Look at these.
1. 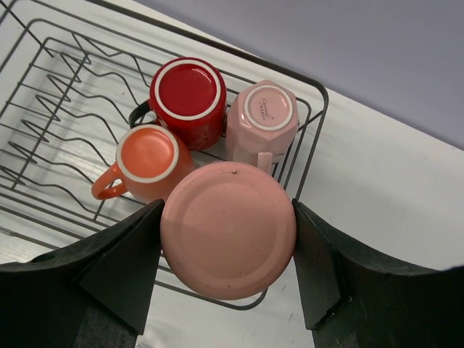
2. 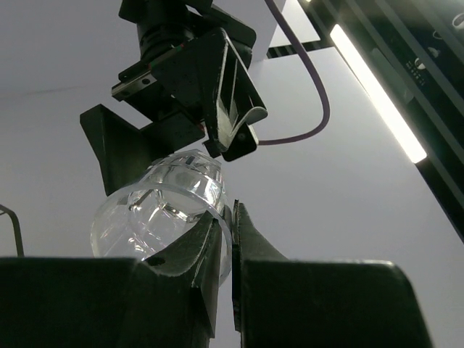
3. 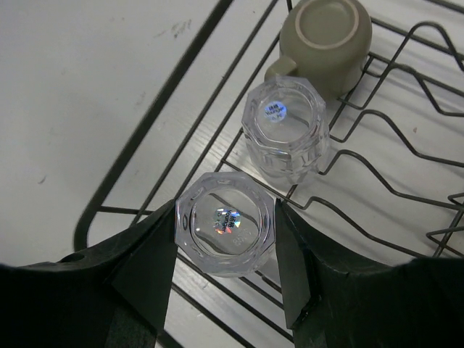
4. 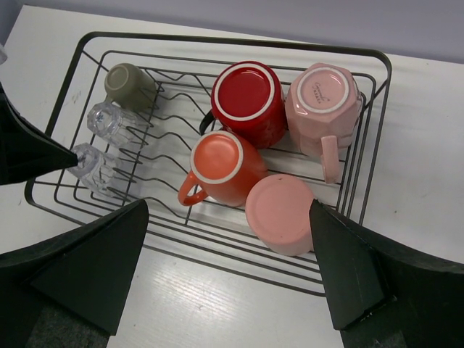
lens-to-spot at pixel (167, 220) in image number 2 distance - 157 millimeters
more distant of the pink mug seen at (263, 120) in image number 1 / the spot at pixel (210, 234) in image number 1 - the pink mug seen at (263, 120) in image number 1
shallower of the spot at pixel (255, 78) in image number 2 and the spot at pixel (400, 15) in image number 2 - the spot at pixel (255, 78) in image number 2
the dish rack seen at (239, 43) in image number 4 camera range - 338 millimeters
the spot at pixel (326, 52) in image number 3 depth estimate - 181 millimeters
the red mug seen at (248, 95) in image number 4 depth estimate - 320 millimeters
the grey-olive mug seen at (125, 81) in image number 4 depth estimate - 408 millimeters
